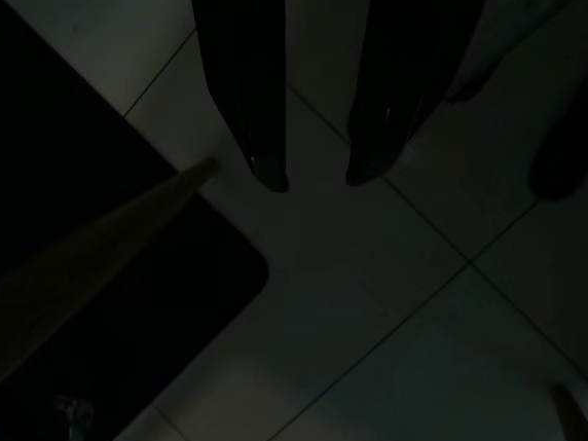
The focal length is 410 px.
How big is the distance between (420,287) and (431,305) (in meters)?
0.036

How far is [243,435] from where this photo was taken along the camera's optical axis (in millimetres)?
780

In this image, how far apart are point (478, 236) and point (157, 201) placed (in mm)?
507

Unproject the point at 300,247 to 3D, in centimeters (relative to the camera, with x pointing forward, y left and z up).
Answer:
(72.5, -1.2, -4.8)

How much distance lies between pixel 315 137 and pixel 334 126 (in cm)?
3.7

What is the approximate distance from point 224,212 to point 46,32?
48.9 cm

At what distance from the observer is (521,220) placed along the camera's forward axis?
658 millimetres

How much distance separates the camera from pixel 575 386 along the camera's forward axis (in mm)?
663

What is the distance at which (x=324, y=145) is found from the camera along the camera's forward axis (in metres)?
0.703

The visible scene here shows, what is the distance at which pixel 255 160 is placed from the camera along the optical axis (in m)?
0.088

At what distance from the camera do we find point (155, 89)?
746mm

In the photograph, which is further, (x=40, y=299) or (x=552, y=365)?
(x=552, y=365)

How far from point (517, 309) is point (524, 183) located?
0.207 m

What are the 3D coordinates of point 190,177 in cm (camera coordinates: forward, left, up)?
(57.5, 14.6, 6.1)

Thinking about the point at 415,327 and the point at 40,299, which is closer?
the point at 40,299

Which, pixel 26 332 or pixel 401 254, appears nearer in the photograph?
pixel 26 332

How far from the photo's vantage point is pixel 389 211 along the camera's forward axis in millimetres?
693

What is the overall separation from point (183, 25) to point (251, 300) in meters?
0.510

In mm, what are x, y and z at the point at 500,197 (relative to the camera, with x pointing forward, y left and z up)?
(662, -333, 36)

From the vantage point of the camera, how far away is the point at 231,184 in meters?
0.737

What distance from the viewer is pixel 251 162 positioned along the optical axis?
9.0 cm
